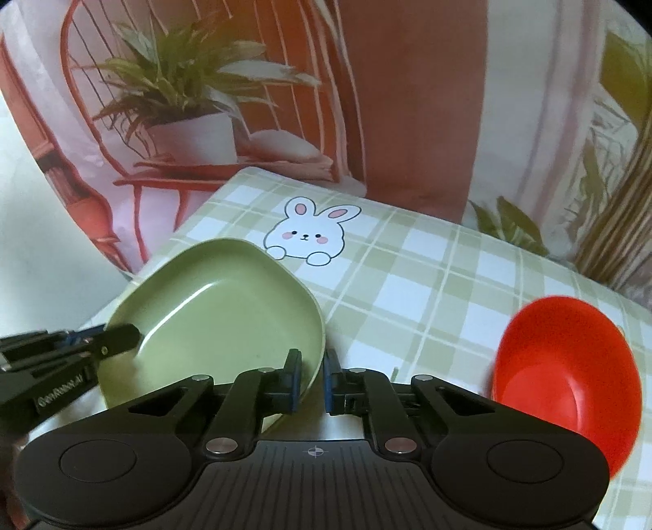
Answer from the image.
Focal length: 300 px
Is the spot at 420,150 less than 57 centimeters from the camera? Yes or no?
Yes
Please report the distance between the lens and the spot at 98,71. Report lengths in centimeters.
25.1 centimeters from the camera.
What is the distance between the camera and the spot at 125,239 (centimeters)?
Somewhere near 57.5 centimeters.
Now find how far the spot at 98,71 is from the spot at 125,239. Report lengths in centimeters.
Best guess: 39.0 centimeters.
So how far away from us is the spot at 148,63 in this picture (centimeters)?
Roughly 24.1 centimeters.
